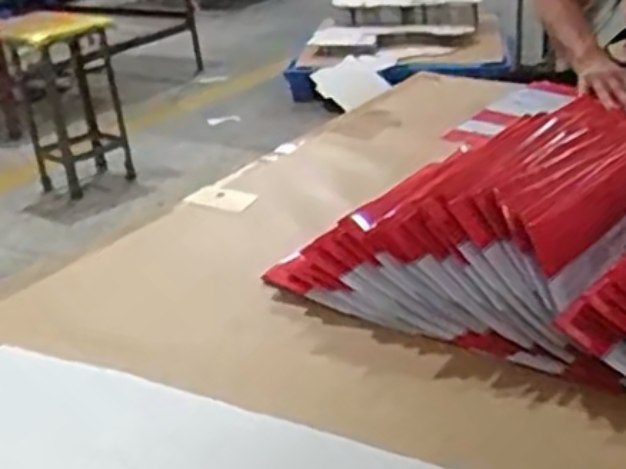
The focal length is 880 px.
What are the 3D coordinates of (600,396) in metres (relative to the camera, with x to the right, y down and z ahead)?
(0.215, 0.121, 0.636)

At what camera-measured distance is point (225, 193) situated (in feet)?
3.485

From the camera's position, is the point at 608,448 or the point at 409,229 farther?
the point at 409,229

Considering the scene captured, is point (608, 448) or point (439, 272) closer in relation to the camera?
point (608, 448)

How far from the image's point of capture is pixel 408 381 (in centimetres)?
68.9

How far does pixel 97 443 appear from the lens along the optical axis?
683 millimetres

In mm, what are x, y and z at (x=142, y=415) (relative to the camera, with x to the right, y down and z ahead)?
(-129, 137, 678)

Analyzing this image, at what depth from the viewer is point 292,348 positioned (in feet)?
2.408

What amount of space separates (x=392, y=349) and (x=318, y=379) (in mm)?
66

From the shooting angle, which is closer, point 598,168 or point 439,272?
point 439,272

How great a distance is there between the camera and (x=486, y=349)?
0.695 metres

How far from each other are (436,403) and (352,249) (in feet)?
0.539

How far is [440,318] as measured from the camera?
2.371 ft

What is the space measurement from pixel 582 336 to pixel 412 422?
0.149 m

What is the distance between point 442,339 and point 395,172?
0.473 metres

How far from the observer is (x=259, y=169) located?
3.988 ft

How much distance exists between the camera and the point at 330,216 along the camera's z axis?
1.083 m

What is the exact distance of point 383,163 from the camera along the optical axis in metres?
1.186

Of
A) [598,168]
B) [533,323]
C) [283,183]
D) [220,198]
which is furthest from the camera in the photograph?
[283,183]

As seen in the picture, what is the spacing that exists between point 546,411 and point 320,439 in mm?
165

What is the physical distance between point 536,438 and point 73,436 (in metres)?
0.352

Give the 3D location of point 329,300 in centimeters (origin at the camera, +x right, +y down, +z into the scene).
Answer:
(1.5, 5.9, 78.5)

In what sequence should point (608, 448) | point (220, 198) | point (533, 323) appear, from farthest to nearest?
point (220, 198) > point (533, 323) > point (608, 448)
